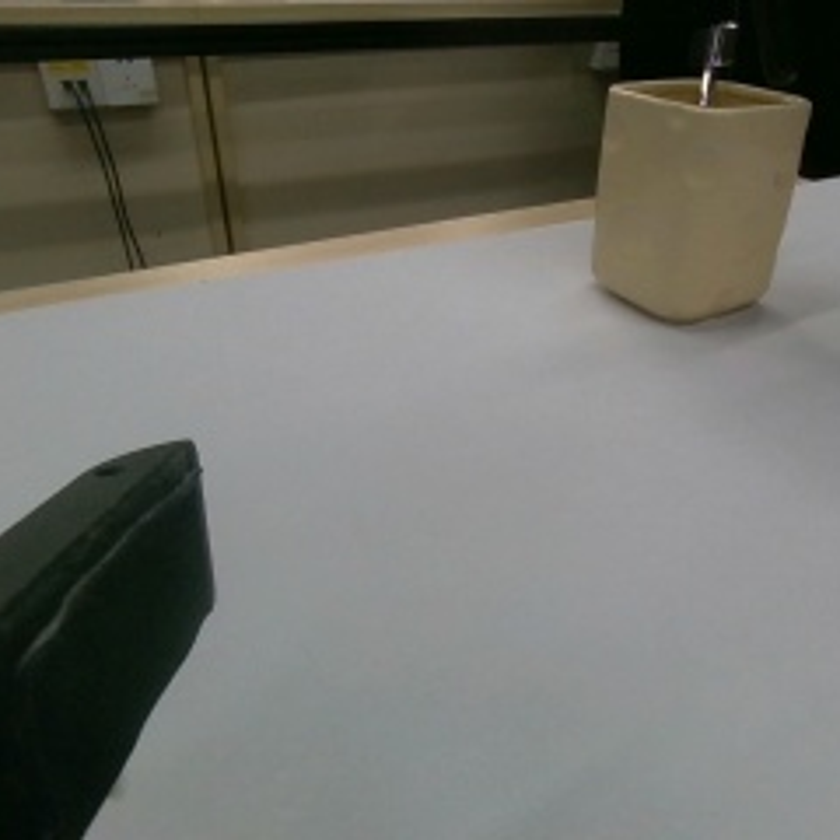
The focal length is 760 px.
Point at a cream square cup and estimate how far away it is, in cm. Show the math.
Location: (698, 176)
Endpoints: (600, 181), (785, 219)
Size in the image = √((785 − 600)² + (219 − 181)²) = 189 px
True size ≈ 9.6 cm
Distance from the camera = focal length × true size / size in the image = 760 × 9.6 / 189 = 38.6 cm
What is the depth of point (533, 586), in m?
0.238
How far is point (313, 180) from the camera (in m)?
1.568
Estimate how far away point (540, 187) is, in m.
1.914
